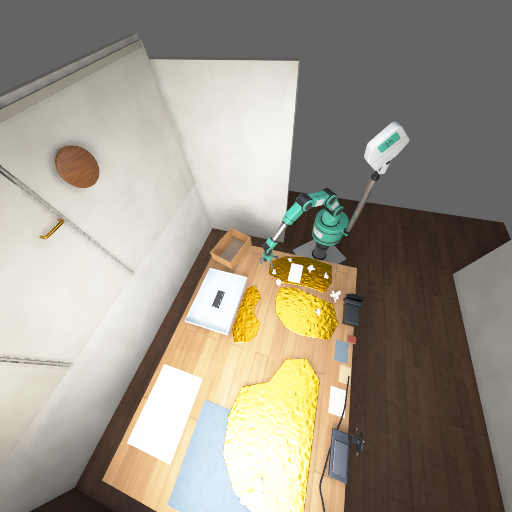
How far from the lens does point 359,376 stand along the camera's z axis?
7.357 ft

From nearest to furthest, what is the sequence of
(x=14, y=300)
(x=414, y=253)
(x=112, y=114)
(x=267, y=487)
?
1. (x=14, y=300)
2. (x=267, y=487)
3. (x=112, y=114)
4. (x=414, y=253)

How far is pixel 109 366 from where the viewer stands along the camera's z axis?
201.1 centimetres

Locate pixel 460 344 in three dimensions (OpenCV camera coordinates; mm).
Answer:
(2392, 1035, 2343)

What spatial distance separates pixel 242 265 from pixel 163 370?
122.6 centimetres

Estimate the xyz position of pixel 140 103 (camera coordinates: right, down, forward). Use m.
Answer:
(-0.980, -1.294, 1.699)

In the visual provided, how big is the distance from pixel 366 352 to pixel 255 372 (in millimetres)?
1471

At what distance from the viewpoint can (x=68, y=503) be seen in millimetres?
1741

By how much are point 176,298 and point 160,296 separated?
353 mm

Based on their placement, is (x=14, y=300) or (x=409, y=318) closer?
(x=14, y=300)

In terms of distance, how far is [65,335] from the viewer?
1521mm

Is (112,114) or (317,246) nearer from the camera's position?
(112,114)

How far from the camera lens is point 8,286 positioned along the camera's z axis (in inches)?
45.56

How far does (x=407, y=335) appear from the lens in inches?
95.68

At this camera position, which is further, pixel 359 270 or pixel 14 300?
pixel 359 270

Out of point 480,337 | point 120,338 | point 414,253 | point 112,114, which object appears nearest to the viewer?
point 112,114

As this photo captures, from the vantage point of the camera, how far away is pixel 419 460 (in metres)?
1.866

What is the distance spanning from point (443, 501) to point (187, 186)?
3.997m

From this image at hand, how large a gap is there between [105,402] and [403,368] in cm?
322.5

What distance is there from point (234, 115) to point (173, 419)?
2639mm

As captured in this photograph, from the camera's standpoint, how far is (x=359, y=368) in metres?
2.283

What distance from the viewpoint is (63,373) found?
5.146 ft

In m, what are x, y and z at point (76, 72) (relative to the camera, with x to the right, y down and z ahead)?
(-1.109, -1.134, 1.237)
